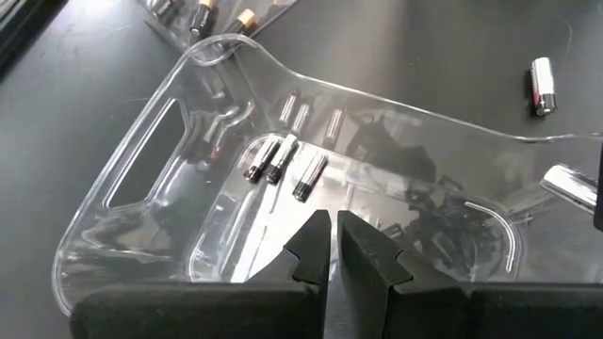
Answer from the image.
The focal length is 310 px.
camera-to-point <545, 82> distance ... 241 mm
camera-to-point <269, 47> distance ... 301 mm
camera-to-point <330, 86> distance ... 276 mm
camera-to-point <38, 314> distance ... 233 mm
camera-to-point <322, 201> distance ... 242 mm
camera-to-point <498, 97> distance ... 252 mm
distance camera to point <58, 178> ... 275 mm
